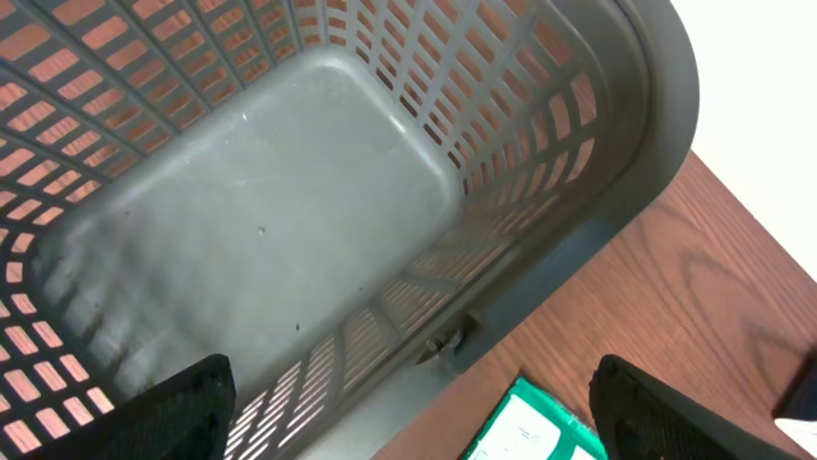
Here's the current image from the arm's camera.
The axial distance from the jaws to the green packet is 20.9 cm.
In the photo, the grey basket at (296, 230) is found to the left of the gripper.
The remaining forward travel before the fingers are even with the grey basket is 29.5 cm.
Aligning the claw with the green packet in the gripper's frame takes 11.9 cm right and 28.4 cm down.
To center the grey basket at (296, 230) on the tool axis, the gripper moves 11.2 cm left and 10.7 cm down.
